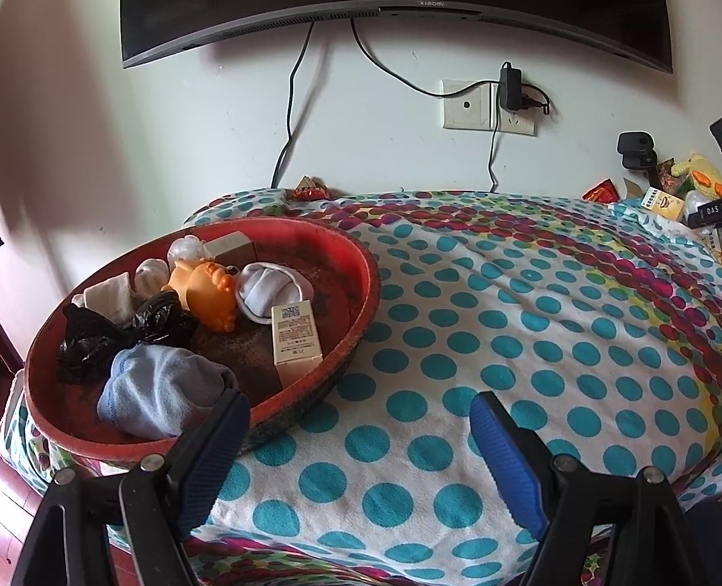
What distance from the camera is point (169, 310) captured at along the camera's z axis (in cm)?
21.7

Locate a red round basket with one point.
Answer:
(359, 300)

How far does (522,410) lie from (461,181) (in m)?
0.475

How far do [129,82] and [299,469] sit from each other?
716mm

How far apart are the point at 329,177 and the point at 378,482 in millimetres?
516

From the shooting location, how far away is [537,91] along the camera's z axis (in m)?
0.458

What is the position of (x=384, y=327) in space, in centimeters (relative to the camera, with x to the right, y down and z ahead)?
(1.9, 2.7, 26.4)

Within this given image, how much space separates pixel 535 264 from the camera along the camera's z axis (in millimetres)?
342

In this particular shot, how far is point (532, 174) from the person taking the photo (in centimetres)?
54.6

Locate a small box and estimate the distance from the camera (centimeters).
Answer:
[296,341], 20.6 centimeters

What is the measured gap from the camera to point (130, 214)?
60.0 centimetres

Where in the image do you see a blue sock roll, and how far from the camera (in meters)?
(161, 396), 0.150 meters

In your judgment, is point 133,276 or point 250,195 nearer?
point 133,276

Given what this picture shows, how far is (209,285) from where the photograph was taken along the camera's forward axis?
24.6cm

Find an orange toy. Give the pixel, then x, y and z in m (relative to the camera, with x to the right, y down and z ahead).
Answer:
[205,291], at (-0.122, -0.001, 0.246)

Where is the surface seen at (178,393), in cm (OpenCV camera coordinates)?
(-9.5, 5.2, 15.2)

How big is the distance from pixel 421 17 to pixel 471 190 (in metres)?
0.325

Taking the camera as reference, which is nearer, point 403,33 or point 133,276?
point 133,276

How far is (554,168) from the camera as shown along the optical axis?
0.535 metres

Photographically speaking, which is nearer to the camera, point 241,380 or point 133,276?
point 241,380

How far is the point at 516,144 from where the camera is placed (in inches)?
20.46

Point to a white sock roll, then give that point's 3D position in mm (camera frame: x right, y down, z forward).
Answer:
(269,291), at (-69, -1, 248)
